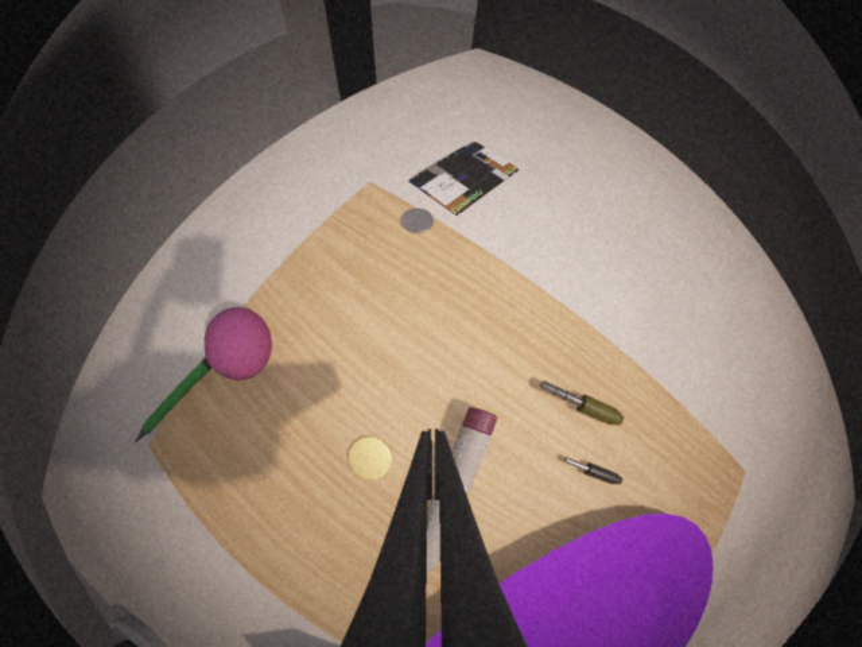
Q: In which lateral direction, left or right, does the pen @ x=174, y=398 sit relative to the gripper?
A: Left.
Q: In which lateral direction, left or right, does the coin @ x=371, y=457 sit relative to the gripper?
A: Left.
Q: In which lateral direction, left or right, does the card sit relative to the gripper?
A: Right.
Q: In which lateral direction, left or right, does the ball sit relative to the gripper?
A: Left.
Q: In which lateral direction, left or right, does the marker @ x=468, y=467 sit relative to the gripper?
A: Right.
